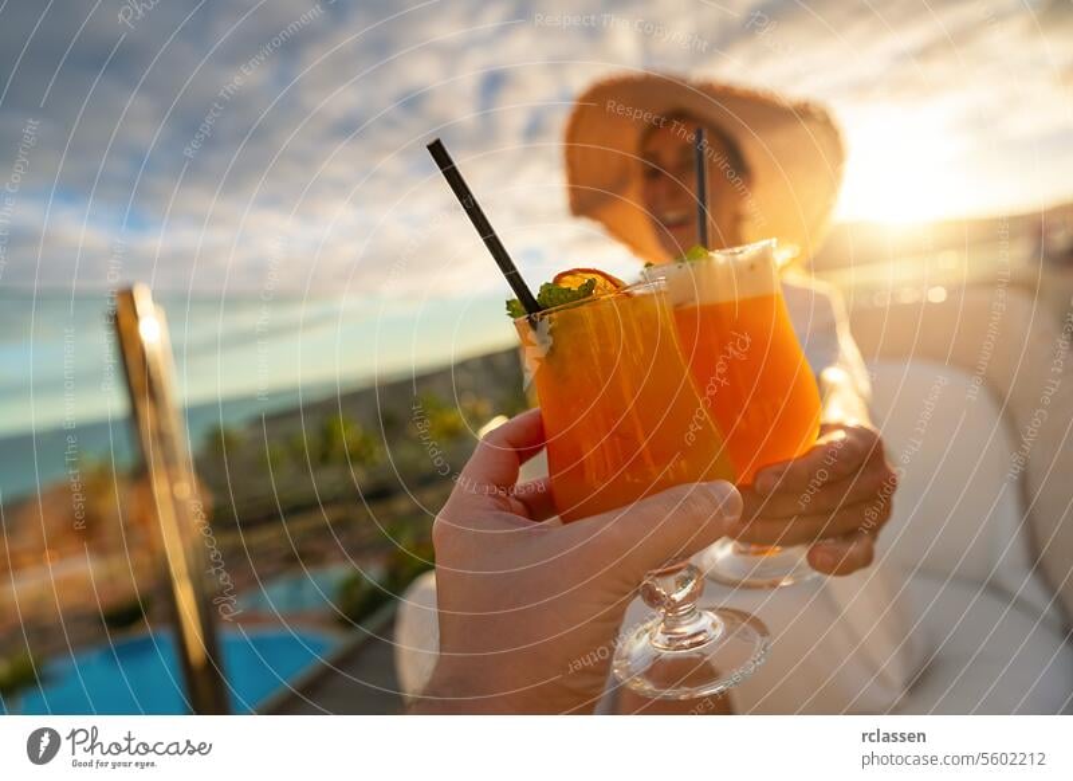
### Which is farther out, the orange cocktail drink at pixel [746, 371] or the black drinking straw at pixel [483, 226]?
orange cocktail drink

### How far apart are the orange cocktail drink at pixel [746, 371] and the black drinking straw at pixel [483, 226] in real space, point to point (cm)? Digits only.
16.8

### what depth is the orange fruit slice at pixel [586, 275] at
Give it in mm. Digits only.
517

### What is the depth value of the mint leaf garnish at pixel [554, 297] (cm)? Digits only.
50.3

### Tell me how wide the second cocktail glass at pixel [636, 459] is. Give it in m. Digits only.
0.073

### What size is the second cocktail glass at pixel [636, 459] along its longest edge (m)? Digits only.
0.173

